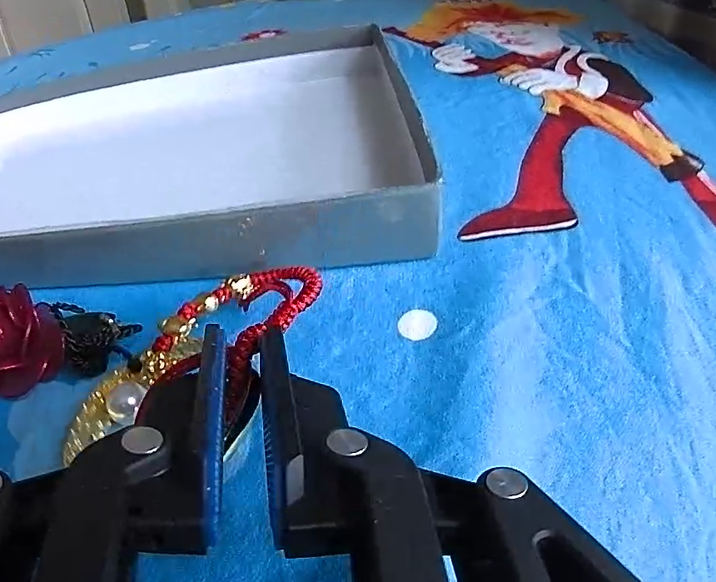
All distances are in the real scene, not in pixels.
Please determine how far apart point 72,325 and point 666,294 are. About 20.9cm
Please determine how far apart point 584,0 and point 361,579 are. About 53.9cm
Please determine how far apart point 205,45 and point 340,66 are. About 16.9cm
